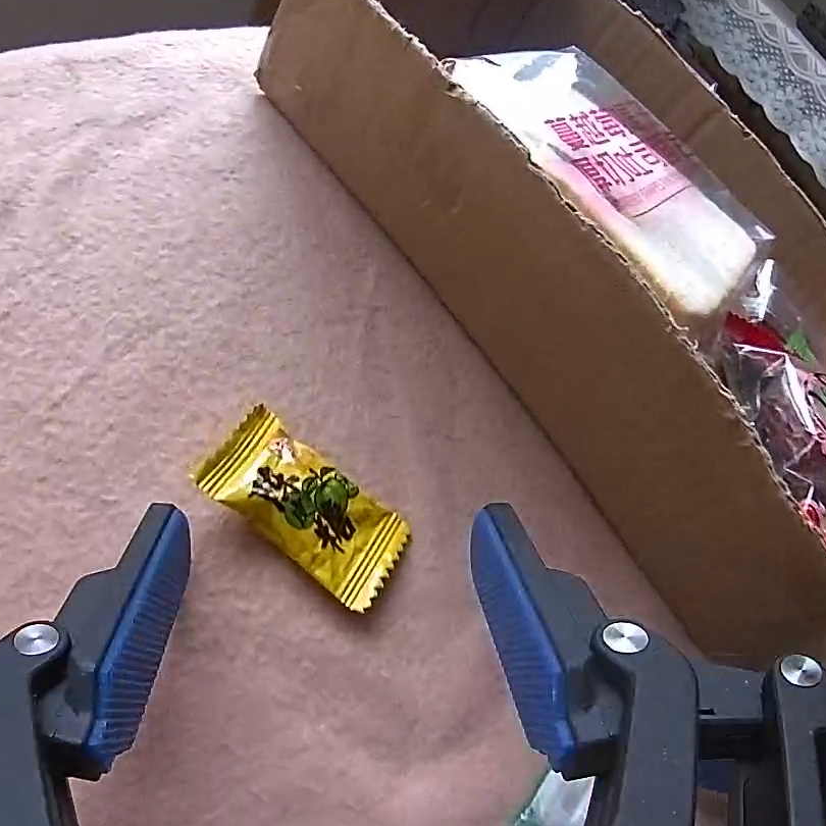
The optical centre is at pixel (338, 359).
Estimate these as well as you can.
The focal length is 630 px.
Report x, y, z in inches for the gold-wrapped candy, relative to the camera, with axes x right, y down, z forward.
(-0.5, 1.0, 5.2)

